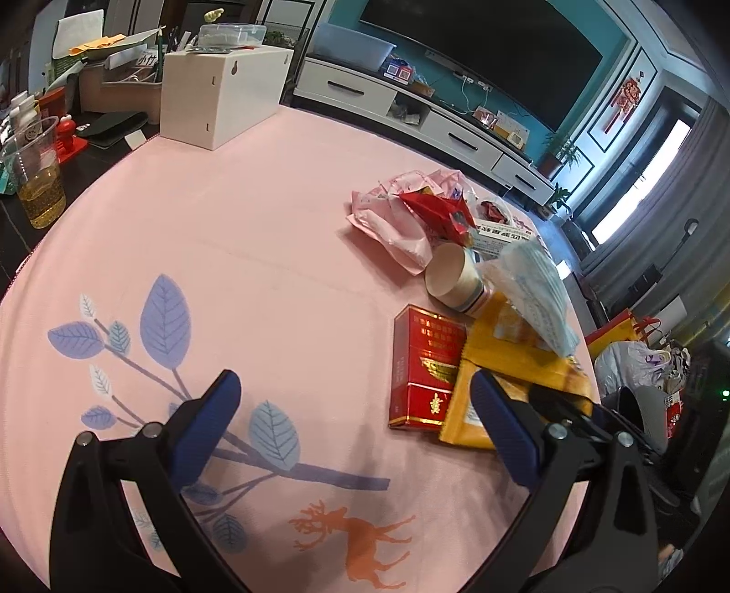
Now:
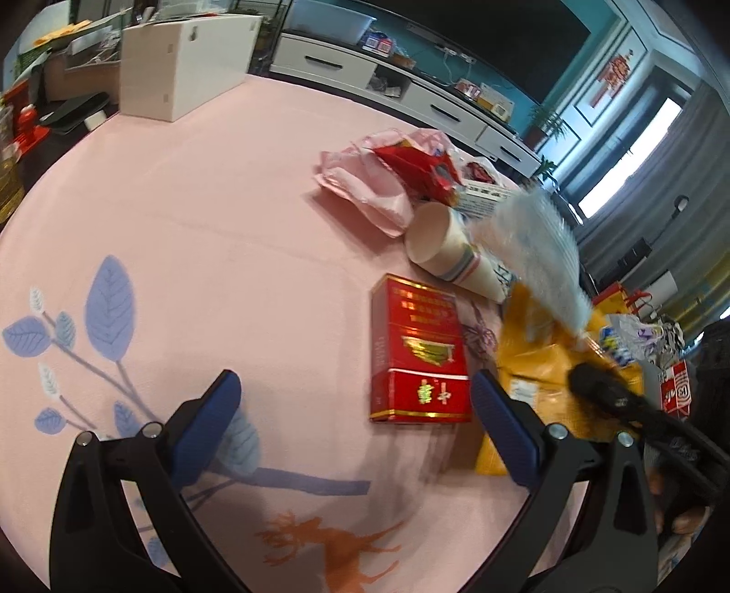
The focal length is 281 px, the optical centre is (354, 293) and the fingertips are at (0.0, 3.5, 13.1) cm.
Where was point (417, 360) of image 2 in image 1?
[431, 378]
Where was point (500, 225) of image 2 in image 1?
[503, 266]
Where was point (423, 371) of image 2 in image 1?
[436, 386]
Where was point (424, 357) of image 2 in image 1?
[437, 375]
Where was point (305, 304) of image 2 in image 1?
[339, 328]
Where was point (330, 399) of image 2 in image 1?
[357, 408]
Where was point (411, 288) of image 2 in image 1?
[429, 318]
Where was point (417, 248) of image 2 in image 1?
[435, 284]
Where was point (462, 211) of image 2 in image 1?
[476, 249]
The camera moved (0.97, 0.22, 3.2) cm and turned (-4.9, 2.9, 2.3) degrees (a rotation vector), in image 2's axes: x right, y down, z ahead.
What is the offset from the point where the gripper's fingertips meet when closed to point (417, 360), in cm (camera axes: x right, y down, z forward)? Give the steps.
Match in image 1: (431, 378)
Lens distortion: too large to triangulate
Depth ≈ 15.0 cm
Right of the camera ≈ 3.5 cm
Down from the camera ≈ 3.7 cm
From the fingertips = (right, down, depth) - fingertips = (3.5, 3.7, 15.0) - (0.0, 3.5, 13.1) = (3.5, 0.2, 1.9) cm
Between the fingers? no
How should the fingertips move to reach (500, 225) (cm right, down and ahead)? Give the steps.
Match in image 1: (503, 266)
Lens distortion: too large to triangulate
Depth ≈ 12.1 cm
Right of the camera ≈ 7.1 cm
Down from the camera ≈ -3.4 cm
From the fingertips = (right, down, depth) - fingertips = (7.1, -3.4, 12.1) - (0.0, 3.5, 13.1) = (7.1, -6.9, -1.0) cm
Between the fingers? no
